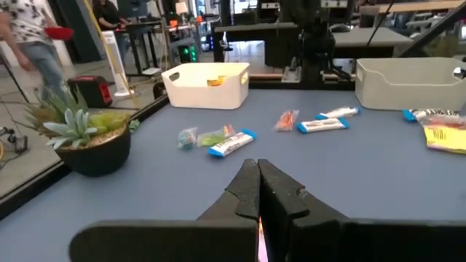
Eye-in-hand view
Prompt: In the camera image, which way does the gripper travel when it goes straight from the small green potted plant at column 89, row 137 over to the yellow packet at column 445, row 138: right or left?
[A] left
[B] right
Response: B

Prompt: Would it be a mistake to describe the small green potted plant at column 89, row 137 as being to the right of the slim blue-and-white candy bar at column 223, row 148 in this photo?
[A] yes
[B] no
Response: A

